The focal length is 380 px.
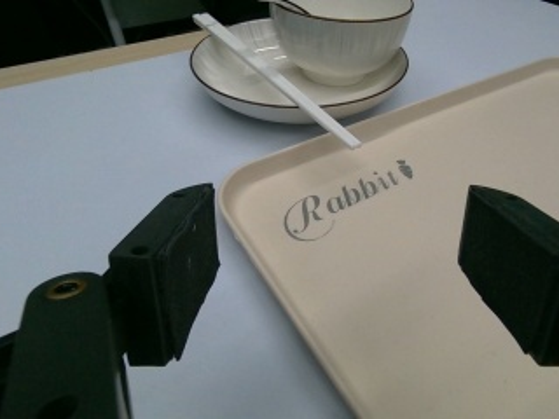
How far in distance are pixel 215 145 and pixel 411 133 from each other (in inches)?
5.75

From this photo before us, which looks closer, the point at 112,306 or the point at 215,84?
the point at 112,306

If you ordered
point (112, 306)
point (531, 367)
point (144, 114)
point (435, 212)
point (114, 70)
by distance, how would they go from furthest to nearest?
1. point (114, 70)
2. point (144, 114)
3. point (435, 212)
4. point (531, 367)
5. point (112, 306)

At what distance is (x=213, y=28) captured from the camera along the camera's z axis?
34.0cm

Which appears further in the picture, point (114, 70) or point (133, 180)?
point (114, 70)

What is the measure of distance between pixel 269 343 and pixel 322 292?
34 millimetres

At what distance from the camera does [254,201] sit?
0.234 m

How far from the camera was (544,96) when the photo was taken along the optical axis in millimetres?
315

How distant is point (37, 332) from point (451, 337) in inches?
6.31

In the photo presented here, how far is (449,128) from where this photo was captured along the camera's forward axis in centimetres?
28.3

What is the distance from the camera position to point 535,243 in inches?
2.55

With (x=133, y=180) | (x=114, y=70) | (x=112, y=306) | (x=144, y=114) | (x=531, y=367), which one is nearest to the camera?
(x=112, y=306)

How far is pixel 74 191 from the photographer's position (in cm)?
24.8

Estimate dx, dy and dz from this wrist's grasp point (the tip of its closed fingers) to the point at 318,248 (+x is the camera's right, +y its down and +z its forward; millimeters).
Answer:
(1, 14, 93)

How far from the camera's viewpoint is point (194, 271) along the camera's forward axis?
86 mm

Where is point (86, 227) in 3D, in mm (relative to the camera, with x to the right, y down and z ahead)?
(-109, 10, 225)

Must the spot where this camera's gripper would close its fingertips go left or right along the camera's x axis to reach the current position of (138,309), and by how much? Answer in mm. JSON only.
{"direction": "left", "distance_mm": 47}

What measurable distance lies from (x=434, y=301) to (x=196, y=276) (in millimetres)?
135

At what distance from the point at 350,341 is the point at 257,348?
0.042 metres

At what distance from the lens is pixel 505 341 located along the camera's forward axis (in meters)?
0.164

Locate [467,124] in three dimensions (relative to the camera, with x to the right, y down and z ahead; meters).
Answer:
(0.148, -0.067, 0.286)

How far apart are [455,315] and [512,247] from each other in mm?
119

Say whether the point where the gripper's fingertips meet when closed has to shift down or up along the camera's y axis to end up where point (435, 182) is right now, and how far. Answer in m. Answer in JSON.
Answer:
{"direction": "up", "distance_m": 0.025}

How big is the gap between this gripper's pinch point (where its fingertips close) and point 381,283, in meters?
0.088

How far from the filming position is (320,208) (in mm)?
226

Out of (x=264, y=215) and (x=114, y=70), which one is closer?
(x=264, y=215)

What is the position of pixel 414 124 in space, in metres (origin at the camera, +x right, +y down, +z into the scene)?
(0.105, -0.066, 0.286)
